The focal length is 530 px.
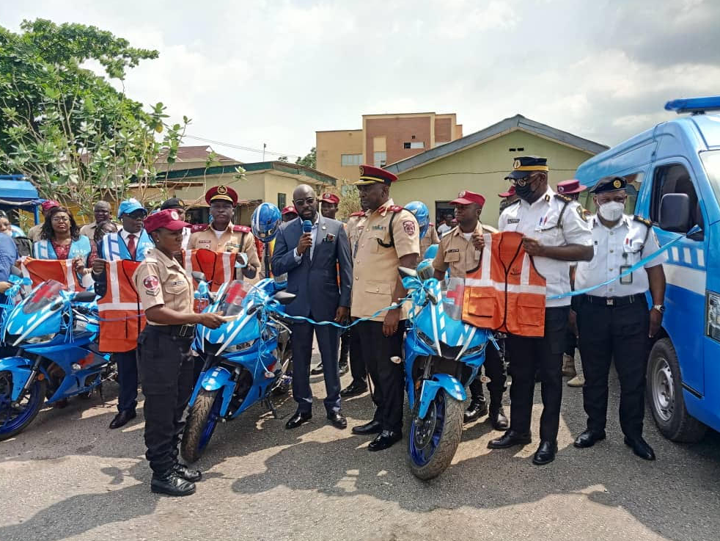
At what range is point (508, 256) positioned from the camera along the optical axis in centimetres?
355

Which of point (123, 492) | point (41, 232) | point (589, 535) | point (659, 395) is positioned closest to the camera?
point (589, 535)

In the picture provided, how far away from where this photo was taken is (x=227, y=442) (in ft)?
13.3

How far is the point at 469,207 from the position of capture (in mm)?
3999

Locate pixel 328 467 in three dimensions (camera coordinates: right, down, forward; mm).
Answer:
(-214, 1352, 3606)

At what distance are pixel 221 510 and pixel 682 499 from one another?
8.85 ft

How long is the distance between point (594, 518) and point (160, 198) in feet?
31.3

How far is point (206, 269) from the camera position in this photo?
15.7 feet

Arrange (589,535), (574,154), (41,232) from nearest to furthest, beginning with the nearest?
(589,535) < (41,232) < (574,154)

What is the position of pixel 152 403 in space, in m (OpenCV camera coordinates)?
(-1.25, 0.80, 3.18)

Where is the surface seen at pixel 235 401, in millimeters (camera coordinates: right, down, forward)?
(-939, 991, 3971)

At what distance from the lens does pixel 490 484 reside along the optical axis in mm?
3304

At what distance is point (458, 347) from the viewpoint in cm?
344

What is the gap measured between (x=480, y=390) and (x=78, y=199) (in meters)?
8.15

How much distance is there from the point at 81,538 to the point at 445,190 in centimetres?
1261

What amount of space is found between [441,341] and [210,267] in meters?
2.37

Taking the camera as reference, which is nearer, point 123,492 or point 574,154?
point 123,492

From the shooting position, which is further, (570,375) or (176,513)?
(570,375)

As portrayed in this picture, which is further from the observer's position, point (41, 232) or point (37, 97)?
point (37, 97)

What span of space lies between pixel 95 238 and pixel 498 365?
4527mm

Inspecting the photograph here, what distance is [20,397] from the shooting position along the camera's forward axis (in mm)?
4105

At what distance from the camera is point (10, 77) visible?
14.6 m

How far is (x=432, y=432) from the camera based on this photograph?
332 centimetres
